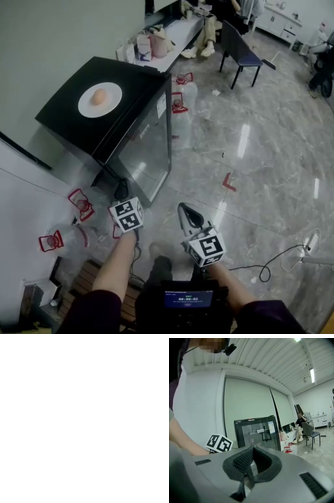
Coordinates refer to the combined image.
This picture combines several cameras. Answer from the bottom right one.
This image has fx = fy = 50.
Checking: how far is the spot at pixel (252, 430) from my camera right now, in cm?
About 36.3 cm from the camera.

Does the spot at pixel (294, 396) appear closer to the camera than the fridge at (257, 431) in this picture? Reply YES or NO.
NO

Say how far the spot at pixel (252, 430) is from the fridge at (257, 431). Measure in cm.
About 4.3 cm apart.

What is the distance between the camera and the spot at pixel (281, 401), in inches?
Around 85.8 in.

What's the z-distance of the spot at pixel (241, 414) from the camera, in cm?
Maybe 113.8 cm.

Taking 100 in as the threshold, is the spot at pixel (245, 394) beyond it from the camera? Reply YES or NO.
NO

